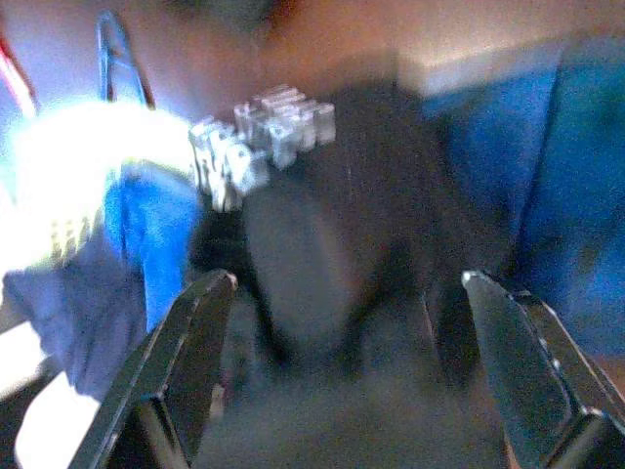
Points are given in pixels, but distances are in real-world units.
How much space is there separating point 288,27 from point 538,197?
0.157 meters

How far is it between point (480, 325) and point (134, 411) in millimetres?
82

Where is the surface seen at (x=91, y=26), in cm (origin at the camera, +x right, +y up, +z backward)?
(-18.7, 17.2, -33.2)

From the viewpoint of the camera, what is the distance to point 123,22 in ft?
1.010

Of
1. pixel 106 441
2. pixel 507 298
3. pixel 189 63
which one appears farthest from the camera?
pixel 189 63

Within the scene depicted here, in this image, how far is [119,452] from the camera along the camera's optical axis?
0.060 meters

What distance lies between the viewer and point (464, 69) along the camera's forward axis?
17.5cm

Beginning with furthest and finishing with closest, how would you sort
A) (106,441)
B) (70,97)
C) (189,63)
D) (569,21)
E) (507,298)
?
(70,97), (189,63), (569,21), (507,298), (106,441)

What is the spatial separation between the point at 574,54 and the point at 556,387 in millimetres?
136

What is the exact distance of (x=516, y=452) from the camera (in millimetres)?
81

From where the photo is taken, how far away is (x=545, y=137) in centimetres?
15.5

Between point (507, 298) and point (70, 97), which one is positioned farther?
point (70, 97)

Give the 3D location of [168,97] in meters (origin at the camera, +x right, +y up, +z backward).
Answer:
(-0.111, 0.102, -0.300)

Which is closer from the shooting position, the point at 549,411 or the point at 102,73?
the point at 549,411

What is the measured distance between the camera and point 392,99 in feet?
0.637

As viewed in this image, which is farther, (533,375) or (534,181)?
(534,181)

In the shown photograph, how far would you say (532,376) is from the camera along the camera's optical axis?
76 mm

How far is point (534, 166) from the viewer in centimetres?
15.9

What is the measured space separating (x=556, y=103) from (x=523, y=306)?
106 mm

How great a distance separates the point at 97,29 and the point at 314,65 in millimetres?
226

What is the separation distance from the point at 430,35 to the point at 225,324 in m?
0.156

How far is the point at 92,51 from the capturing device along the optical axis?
1.123ft

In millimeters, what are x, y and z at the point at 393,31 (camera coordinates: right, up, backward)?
(37, 95, -189)
